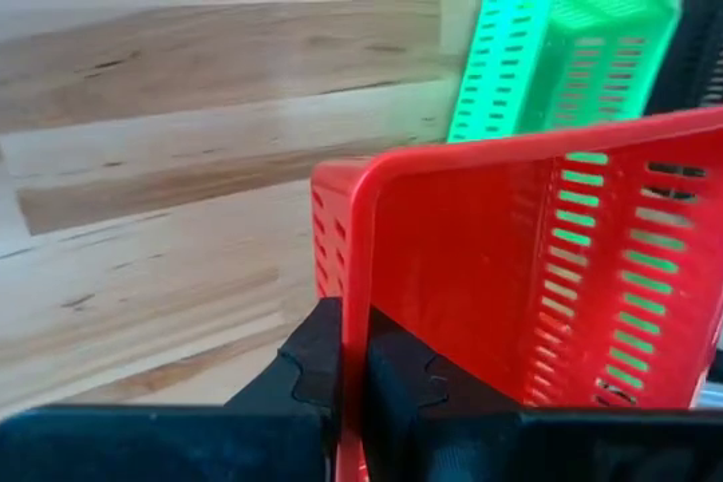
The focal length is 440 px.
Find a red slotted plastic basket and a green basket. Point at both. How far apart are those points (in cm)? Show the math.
Red slotted plastic basket: pixel (540, 245), depth: about 16.4 cm
Green basket: pixel (567, 54), depth: about 30.2 cm
Gap across the image: about 16.3 cm
Depth gap = 30.2 - 16.4 = 13.8 cm
Distance = sqrt(gap across the image^2 + depth gap^2) = sqrt(16.3^2 + 13.8^2) = 21.4 cm
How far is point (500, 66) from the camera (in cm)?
23.9
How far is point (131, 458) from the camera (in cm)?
3.5
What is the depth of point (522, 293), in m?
0.168
